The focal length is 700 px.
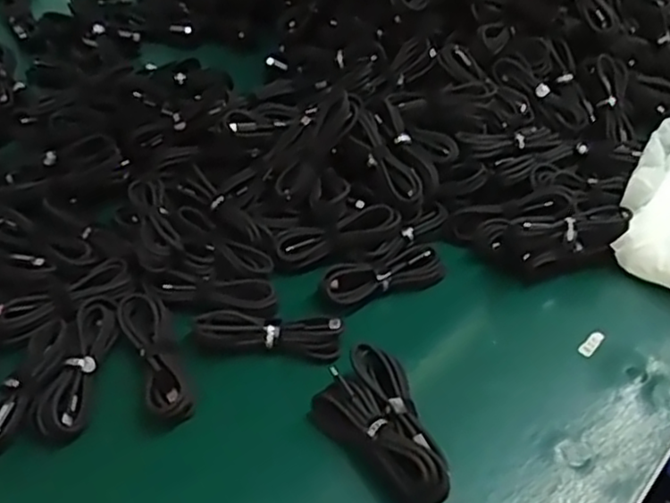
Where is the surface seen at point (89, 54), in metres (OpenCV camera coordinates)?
(-0.280, -0.225, 0.803)

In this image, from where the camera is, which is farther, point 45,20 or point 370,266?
point 45,20

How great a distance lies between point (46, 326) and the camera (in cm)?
50.9

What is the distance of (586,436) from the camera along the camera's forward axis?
1.620 ft

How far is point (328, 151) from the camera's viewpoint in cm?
61.8

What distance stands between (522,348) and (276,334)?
195 millimetres

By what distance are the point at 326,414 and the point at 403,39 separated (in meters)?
0.447

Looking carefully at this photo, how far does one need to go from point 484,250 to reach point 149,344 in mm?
290

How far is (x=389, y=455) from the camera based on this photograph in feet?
1.453

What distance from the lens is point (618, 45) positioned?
76.4 cm

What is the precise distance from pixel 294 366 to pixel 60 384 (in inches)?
6.36

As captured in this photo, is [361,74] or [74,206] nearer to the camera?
[74,206]

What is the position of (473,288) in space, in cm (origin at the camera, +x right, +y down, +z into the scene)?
(12.1, 3.2, 61.7)

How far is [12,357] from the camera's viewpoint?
20.06 inches

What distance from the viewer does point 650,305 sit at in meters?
0.595

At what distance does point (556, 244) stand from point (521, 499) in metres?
0.228

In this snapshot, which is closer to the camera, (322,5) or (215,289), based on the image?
(215,289)

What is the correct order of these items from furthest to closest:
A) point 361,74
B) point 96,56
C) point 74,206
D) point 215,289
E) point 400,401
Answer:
1. point 96,56
2. point 361,74
3. point 74,206
4. point 215,289
5. point 400,401

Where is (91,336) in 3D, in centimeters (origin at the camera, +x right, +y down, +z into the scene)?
(-17.7, 6.2, 51.3)

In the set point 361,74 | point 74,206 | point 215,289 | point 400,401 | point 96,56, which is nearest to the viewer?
point 400,401

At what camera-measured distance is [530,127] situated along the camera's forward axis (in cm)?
69.0

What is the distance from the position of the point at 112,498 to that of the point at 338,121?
350 millimetres

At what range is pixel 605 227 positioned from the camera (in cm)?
60.4
